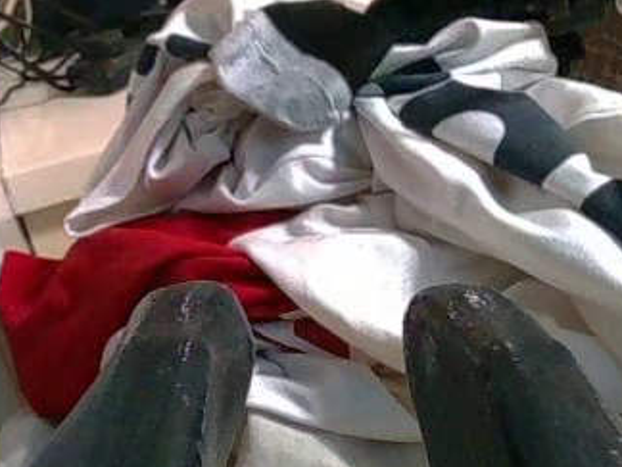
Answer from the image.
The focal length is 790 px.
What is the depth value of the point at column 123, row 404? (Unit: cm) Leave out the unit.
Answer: 6.7
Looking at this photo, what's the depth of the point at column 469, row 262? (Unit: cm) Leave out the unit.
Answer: 27.9
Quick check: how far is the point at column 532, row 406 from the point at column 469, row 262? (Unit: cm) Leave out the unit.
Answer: 21.2
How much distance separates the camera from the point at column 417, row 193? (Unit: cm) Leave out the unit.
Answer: 29.4
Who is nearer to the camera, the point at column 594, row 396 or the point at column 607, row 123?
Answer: point at column 594, row 396
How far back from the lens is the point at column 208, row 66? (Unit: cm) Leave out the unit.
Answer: 36.0
